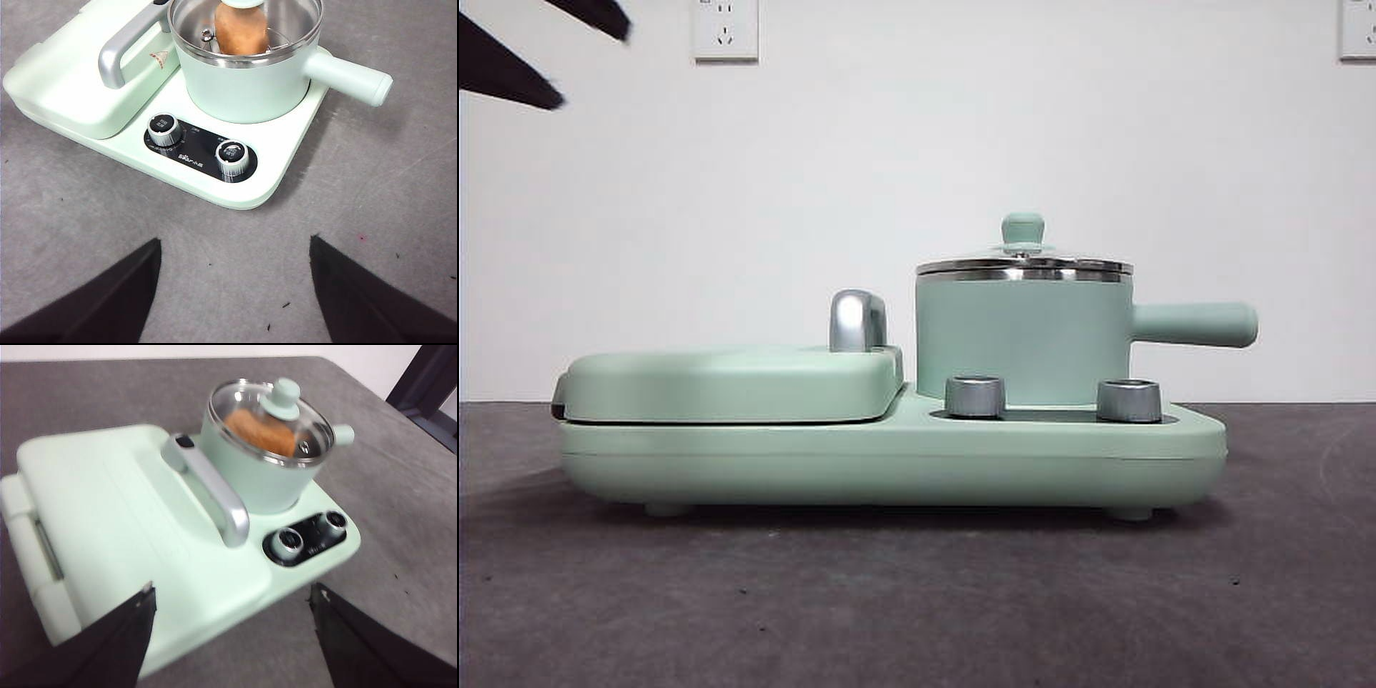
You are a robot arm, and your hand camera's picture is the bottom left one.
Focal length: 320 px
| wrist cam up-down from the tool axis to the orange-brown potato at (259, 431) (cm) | up by 3.3 |
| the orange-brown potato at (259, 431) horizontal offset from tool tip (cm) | right by 2.8 |
